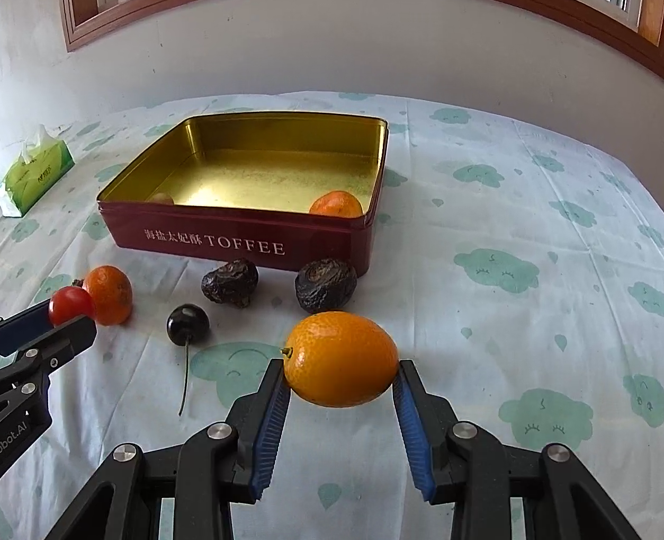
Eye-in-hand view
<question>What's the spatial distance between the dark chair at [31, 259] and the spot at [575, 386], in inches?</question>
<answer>Dark chair not found</answer>
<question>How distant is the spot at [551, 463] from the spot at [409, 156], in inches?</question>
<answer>13.5</answer>
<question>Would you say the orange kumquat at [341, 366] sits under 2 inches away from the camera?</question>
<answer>No</answer>
